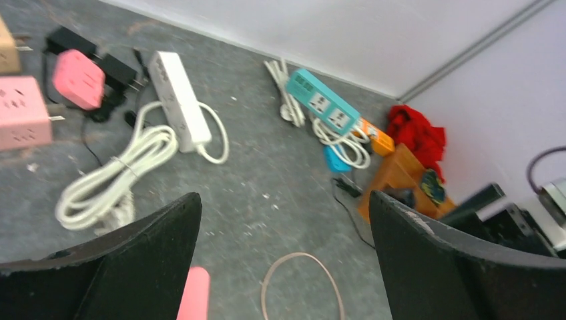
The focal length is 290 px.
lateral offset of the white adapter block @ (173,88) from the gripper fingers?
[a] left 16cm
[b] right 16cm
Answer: [a]
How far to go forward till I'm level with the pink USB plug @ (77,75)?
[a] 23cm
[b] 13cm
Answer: [a]
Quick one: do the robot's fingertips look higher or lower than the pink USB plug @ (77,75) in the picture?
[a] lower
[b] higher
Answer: [a]
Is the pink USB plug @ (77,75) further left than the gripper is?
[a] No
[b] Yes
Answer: [b]
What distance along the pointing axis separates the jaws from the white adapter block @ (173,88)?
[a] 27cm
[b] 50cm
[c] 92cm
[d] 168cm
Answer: [a]
